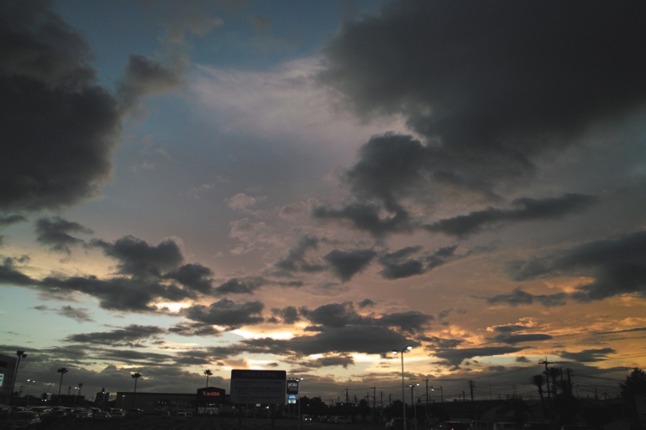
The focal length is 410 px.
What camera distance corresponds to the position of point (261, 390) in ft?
107

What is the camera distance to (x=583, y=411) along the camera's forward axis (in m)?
68.9

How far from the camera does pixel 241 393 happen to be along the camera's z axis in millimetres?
32531

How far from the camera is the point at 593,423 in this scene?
64.9 meters

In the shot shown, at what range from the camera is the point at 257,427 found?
7244cm

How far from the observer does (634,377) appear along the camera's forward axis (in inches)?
2827

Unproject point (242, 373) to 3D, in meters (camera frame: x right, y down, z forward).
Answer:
(-6.36, 12.52, 32.72)

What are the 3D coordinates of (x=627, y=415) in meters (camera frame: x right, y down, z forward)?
(57.61, 37.95, 78.38)

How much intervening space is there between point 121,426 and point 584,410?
71879 mm

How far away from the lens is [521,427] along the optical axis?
5122 cm

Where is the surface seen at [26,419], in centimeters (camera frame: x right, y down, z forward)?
(-2726, 1884, 3800)

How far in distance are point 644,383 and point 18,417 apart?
8805cm

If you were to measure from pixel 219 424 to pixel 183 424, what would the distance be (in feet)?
30.8

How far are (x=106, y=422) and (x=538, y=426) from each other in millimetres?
67217

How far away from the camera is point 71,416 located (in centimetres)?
7988

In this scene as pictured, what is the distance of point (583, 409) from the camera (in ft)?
231

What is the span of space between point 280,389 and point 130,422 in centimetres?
5610
